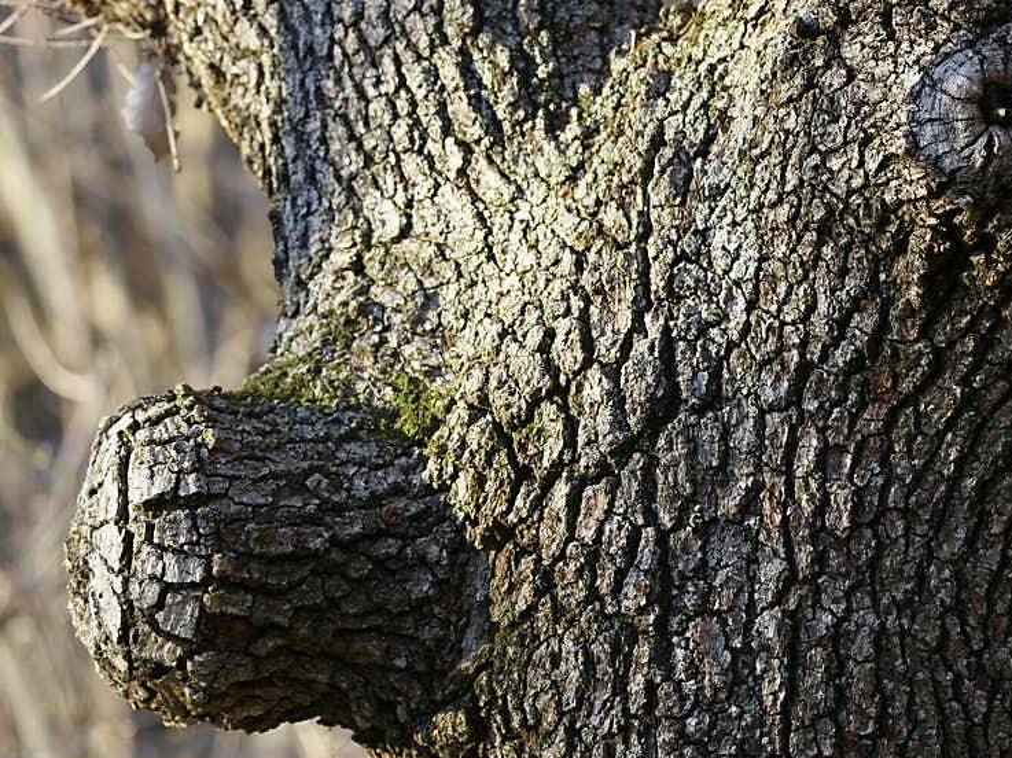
What depth does the camera see the cut branch stub @ [265, 567] at? Tell me briefly. Roughly 40 inches.
Confirm or deny: the cut branch stub @ [265, 567] is wider than 11 inches. No
I'm wondering how far the cut branch stub @ [265, 567] is from the knot in bark @ [992, 116]. Tell me briefly. About 18 inches apart.
Checking: how far is the knot in bark @ [992, 116] from my camera right now? Answer in a sentence. It's 38 inches away.
